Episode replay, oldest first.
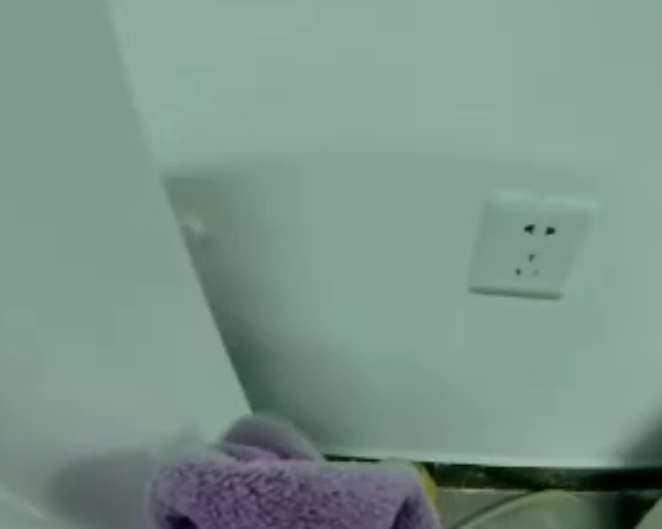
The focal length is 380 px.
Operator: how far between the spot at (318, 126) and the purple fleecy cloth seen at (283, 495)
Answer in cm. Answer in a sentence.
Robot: The Euclidean distance from the spot at (318, 126) to the purple fleecy cloth seen at (283, 495) measures 23.8 centimetres.
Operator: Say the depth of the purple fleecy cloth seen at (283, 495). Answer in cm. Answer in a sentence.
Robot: The scene depth at the purple fleecy cloth seen at (283, 495) is 7.2 centimetres.
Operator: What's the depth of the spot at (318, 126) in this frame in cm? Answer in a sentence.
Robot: Measured from the camera, the spot at (318, 126) is 26.1 centimetres away.
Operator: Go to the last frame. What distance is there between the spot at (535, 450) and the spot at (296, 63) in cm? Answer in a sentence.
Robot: Measured in 3D, the distance from the spot at (535, 450) to the spot at (296, 63) is 51.7 centimetres.
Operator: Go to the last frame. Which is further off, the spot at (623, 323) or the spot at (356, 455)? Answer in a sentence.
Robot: Comparing the spot at (623, 323) with the spot at (356, 455), the object at greater depth is the spot at (356, 455).
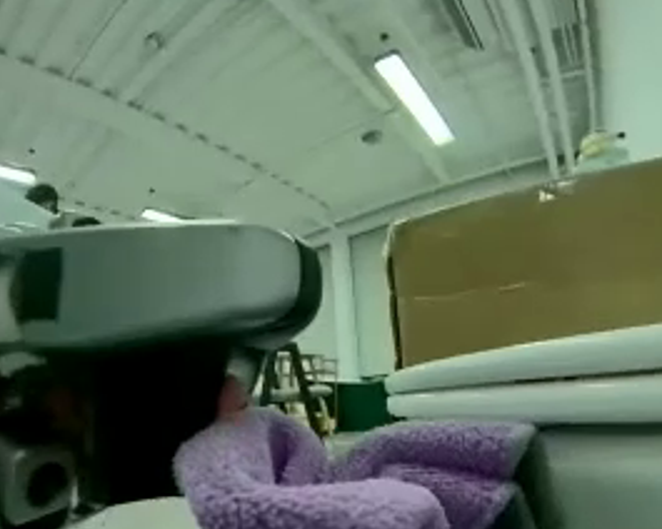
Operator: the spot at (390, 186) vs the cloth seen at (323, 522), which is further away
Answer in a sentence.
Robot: Comparing how far the spot at (390, 186) and the cloth seen at (323, 522) are from the camera, the farther is the spot at (390, 186).
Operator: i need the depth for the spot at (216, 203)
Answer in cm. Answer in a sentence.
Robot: The estimated depth of the spot at (216, 203) from the camera is 484.0 centimetres.
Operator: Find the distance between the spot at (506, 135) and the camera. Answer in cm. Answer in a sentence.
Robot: The estimated depth of the spot at (506, 135) from the camera is 385.4 centimetres.
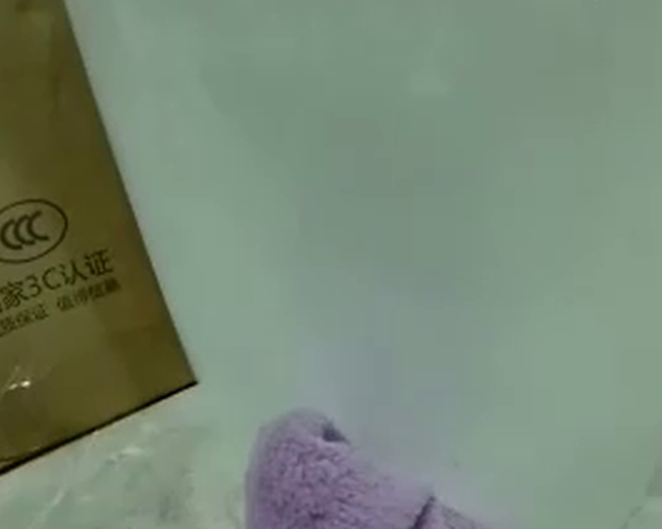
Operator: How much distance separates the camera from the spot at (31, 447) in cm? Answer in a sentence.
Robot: The photo places the spot at (31, 447) at a depth of 23.1 centimetres.
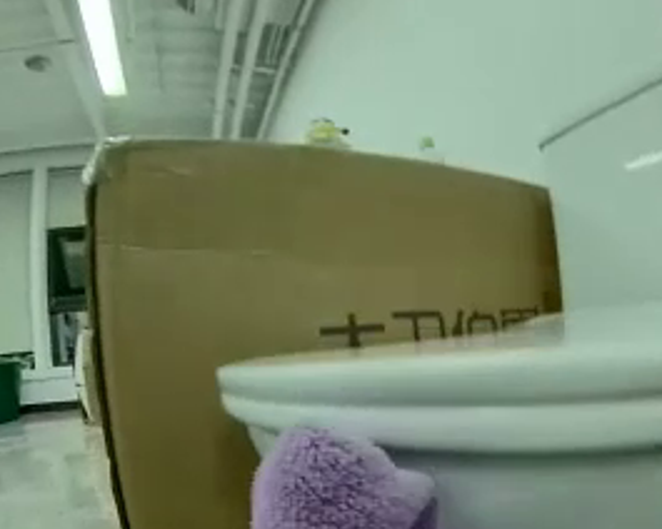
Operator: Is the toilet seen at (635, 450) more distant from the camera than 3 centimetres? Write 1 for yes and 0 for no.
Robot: 1
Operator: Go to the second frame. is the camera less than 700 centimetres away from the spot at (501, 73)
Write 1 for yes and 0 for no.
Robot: 1
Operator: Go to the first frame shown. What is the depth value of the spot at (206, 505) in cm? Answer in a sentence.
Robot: The scene depth at the spot at (206, 505) is 7.3 centimetres.
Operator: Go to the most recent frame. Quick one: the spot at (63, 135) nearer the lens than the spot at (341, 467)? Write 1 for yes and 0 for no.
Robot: 0
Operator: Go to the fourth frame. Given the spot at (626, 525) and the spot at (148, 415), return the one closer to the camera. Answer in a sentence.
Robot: Comparing the spot at (626, 525) with the spot at (148, 415), the nearer to the camera is the spot at (626, 525).
